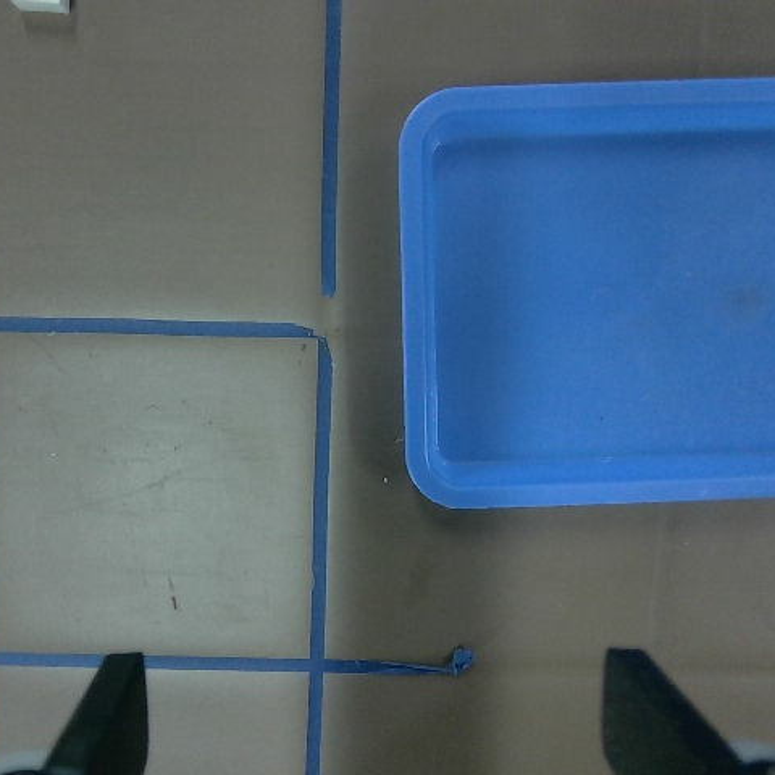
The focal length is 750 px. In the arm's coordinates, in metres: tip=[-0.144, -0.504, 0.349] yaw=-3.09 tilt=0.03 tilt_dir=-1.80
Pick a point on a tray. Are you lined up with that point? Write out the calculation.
Tray: at (619, 242)
Spot straight below the gripper: (338, 431)
Gap right in the picture: about 0.191 m
Gap up in the picture: about 0.124 m
Picture right, in the arm's axes = (cos(yaw), sin(yaw)) = (cos(-3.09), sin(-3.09)) = (-0.999, -0.052)
Picture up, in the arm's axes = (-sin(yaw), cos(yaw)) = (0.052, -0.999)
Move = gap right * picture right + gap up * picture up = 0.191 * (-0.999, -0.052) + 0.124 * (0.052, -0.999) = (-0.184, -0.134) m
Target = tip + move = (-0.144, -0.504) + (-0.184, -0.134) = (-0.328, -0.638) m
Distance to move = sqrt((-0.184)^2 + (-0.134)^2) = 0.228 m
Lined up (within 0.02 m)? 0.228 >= 0.02, so no
